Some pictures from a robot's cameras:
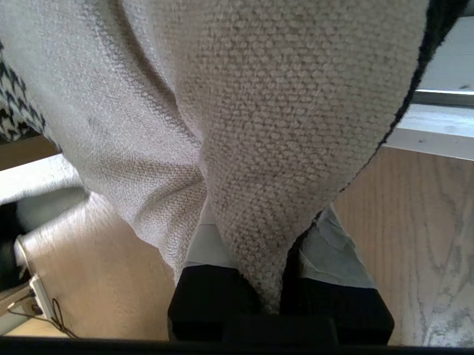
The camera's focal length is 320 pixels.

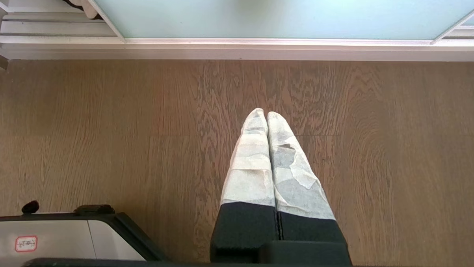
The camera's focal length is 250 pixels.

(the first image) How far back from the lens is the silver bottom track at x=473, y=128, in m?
0.165 meters.
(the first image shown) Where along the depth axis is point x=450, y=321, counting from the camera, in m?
0.292 meters.
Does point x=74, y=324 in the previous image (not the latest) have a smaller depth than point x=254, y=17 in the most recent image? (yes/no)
No.
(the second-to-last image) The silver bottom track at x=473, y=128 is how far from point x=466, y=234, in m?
0.134 meters.
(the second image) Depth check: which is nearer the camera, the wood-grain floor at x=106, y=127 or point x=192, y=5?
Point x=192, y=5.
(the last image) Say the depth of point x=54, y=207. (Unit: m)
0.670 meters.
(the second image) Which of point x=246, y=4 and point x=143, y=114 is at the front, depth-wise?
Point x=246, y=4.
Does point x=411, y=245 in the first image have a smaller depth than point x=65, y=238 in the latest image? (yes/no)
Yes.
